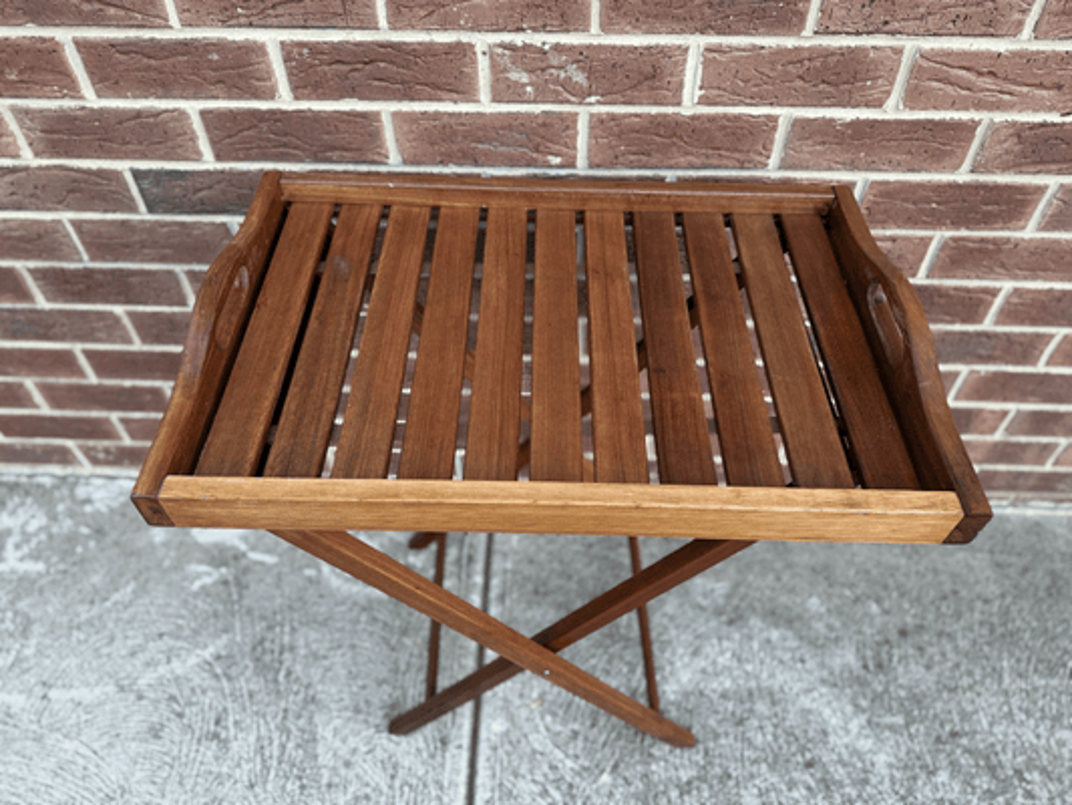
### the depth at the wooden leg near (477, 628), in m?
0.983 m

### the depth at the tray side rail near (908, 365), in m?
0.887 m

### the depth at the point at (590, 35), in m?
1.051 m

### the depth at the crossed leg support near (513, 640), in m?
1.015 m

